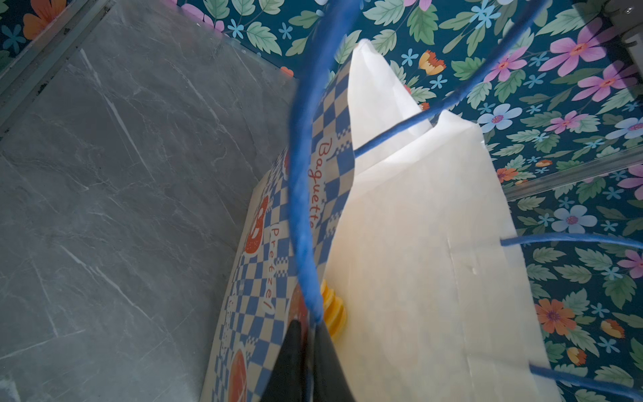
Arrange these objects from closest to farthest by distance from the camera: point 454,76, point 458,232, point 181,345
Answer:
point 458,232 < point 181,345 < point 454,76

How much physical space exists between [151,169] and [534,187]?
108.0cm

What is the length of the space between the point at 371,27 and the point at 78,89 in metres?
0.48

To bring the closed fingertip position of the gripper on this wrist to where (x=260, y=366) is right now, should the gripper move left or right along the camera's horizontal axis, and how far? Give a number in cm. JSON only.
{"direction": "left", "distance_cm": 2.5}

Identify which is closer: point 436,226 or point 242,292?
point 242,292

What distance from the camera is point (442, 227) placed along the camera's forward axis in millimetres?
201

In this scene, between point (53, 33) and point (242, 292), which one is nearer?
point (242, 292)

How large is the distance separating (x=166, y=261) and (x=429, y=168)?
1.057 ft

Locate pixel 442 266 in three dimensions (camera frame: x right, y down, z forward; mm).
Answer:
(115, 53, 194)

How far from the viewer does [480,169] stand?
0.18 metres

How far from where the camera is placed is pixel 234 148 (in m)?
0.38

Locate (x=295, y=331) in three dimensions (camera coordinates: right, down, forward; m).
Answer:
(-0.005, 0.042, 0.078)

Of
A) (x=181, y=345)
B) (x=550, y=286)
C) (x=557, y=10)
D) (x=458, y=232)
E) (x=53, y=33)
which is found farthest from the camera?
(x=550, y=286)

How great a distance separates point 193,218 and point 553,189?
105.2 centimetres

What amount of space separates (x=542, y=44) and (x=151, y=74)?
0.69 meters

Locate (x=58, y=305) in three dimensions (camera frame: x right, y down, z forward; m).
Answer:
(-0.260, 0.099, 0.229)

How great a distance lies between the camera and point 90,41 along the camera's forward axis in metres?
0.33

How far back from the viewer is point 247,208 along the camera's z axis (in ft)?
1.17

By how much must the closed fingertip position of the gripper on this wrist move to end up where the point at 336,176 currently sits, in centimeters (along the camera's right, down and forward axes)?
(1.2, -6.1, 0.2)

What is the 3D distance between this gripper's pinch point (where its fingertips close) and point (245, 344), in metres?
0.07

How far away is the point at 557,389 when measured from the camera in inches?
5.44

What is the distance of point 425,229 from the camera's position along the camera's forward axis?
21.5cm

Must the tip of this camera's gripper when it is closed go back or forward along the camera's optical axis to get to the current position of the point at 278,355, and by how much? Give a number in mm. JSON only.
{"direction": "back", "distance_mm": 25}

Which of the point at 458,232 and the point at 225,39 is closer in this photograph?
the point at 458,232

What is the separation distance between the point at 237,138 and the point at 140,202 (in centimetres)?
17.3

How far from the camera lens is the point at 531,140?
604mm

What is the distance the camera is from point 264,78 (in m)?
0.47
